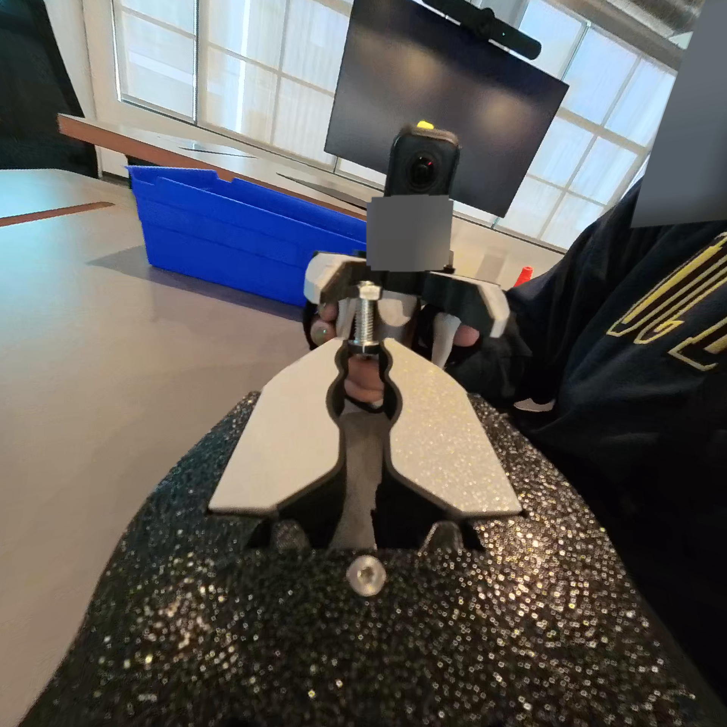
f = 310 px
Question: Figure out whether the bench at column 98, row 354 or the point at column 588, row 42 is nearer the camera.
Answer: the bench at column 98, row 354

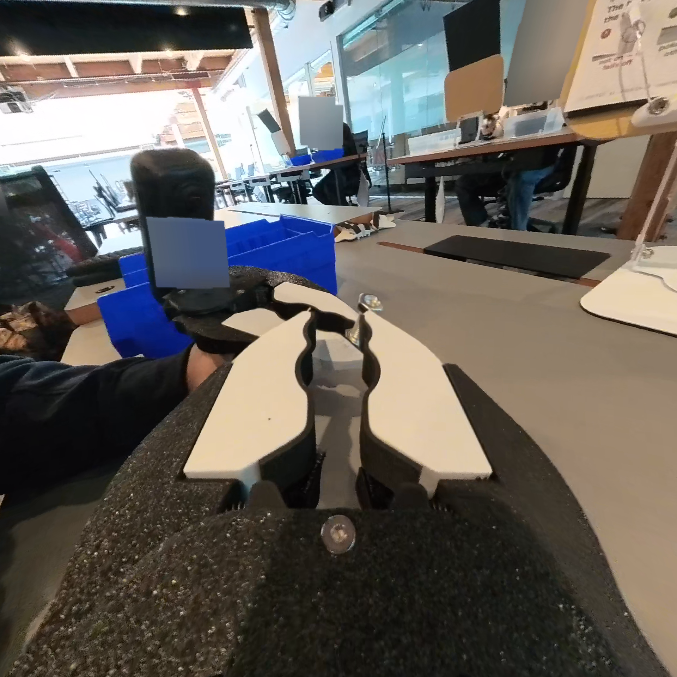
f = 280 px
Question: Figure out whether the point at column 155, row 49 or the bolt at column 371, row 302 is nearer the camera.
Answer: the bolt at column 371, row 302

